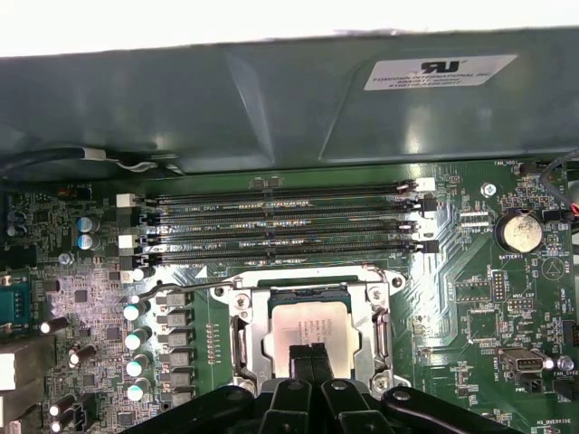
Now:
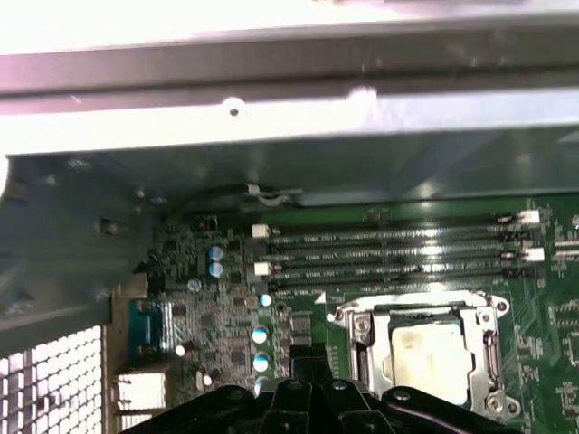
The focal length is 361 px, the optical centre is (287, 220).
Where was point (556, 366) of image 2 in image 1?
[452, 344]
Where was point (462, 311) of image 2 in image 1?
[351, 288]
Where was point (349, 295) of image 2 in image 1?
[233, 269]
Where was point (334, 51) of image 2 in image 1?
out of view
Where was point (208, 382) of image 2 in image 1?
[75, 360]
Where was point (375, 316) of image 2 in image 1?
[256, 293]
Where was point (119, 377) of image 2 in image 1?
out of view
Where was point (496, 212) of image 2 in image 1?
[397, 179]
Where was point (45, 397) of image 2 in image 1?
out of view
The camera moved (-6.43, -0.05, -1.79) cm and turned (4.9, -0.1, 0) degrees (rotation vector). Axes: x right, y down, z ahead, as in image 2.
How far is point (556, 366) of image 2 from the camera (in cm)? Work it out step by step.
Match in image 1: (452, 344)
Lens distortion: small
Corrected for the turn = (452, 344) rotated by (-4.9, 0.1, 0) degrees = (458, 380)
Parallax in x = 458 − 556 = -98 px
Pixels from centre = 458 − 287 = 171 px
Depth = (focal length × move right − pixels from centre × move ahead) ÷ parallax = (361 × (-6.43) − 171 × (-1.79)) ÷ (-98) = (-2321.23 − (-306.09)) ÷ (-98) = -2015.14 ÷ (-98) = 20.6 cm
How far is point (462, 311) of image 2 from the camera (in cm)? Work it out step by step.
Match in image 1: (351, 288)
Lens distortion: small
Corrected for the turn = (351, 288) rotated by (-4.9, 0.1, 0) degrees = (353, 321)
Parallax in x = 353 − 462 = -109 px
Pixels from centre = 353 − 287 = 66 px
Depth = (focal length × move right − pixels from centre × move ahead) ÷ parallax = (361 × (-6.43) − 66 × (-1.79)) ÷ (-109) = (-2321.23 − (-118.14)) ÷ (-109) = -2203.09 ÷ (-109) = 20.2 cm
